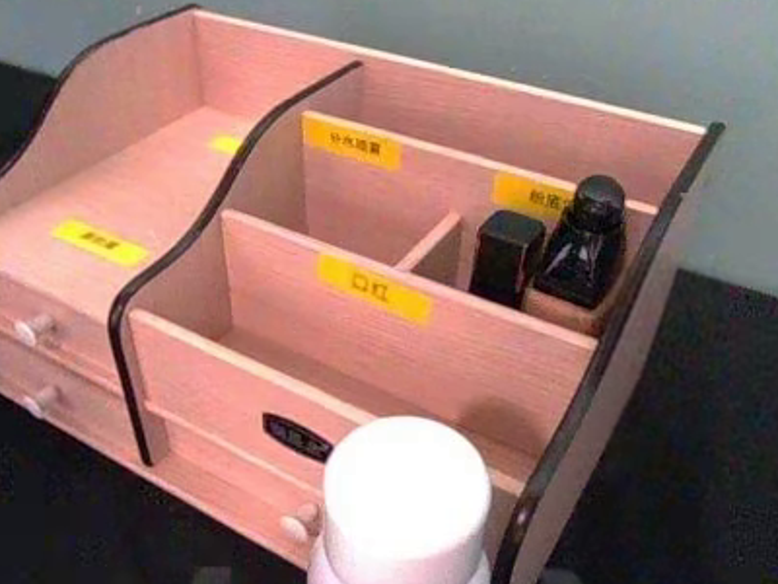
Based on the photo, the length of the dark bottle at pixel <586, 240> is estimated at 4.2 cm.
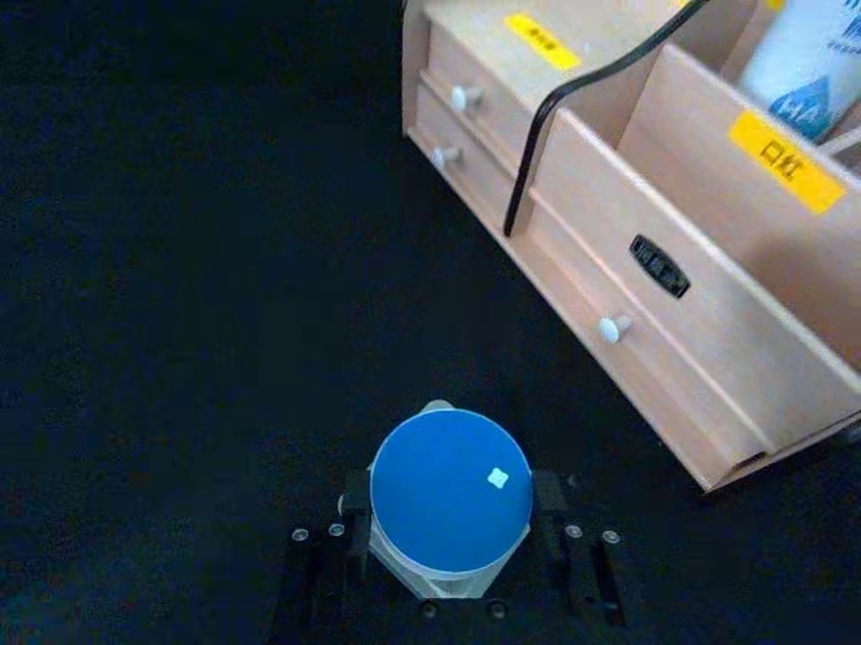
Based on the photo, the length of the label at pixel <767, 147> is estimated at 5.0 cm.
